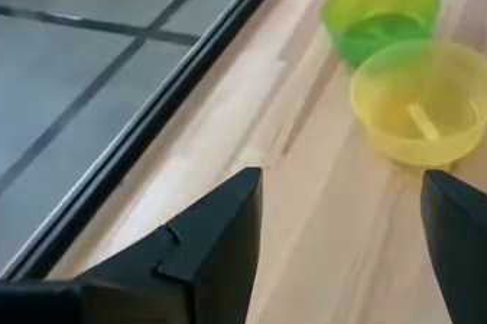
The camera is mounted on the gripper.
how far left or right do the fingers have to go to be in line with the yellow plastic bowl at pixel (425, 86)
I need it in centimetres.
right 9.6
How far ahead of your fingertips is the yellow plastic bowl at pixel (425, 86), counting only the way the gripper faces, in centimetres?
31.3
